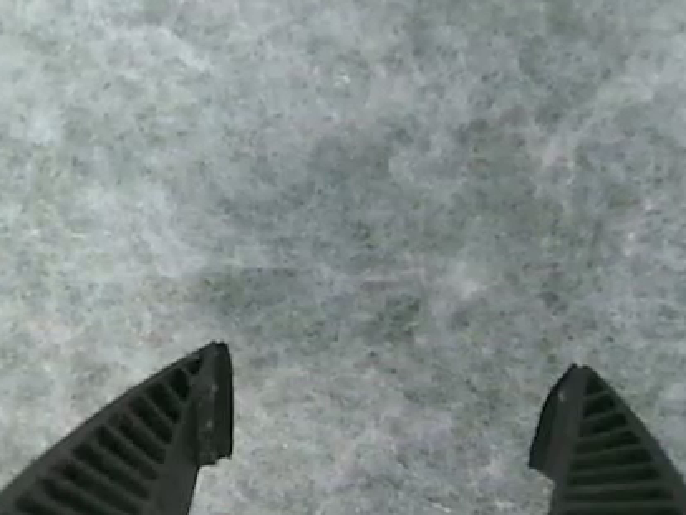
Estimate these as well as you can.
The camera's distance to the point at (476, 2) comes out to 129 millimetres.
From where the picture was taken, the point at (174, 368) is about 113 millimetres away.
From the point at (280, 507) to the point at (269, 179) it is 60 millimetres.
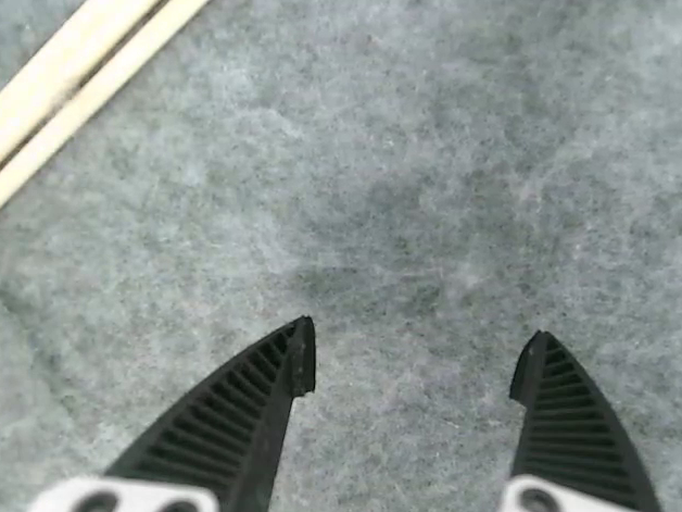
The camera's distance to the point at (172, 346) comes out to 138 millimetres.
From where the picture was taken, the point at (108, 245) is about 136 millimetres away.
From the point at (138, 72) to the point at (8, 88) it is 35 millimetres.
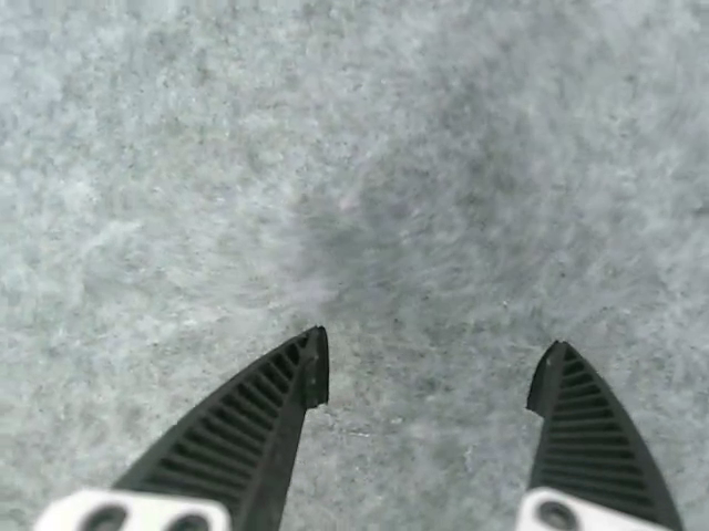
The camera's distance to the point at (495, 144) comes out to 139 millimetres.
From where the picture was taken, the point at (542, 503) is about 75 millimetres away.
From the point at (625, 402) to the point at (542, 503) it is 75 millimetres.
